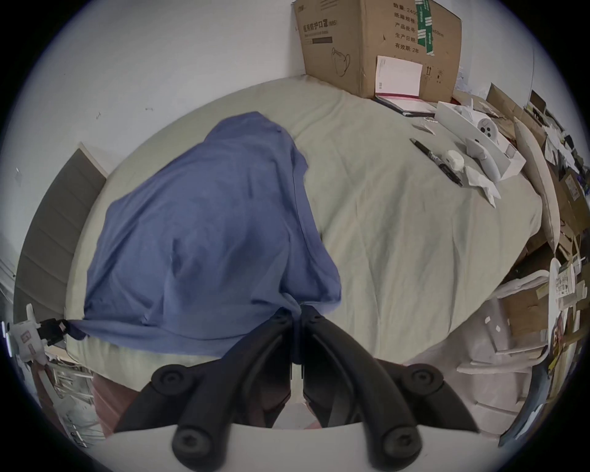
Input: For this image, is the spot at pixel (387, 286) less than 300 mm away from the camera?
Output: Yes
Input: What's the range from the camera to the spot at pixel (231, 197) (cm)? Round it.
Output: 25
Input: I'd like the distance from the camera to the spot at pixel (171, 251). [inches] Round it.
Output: 9
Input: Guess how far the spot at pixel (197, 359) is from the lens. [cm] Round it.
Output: 15
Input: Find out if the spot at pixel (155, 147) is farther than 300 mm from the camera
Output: Yes
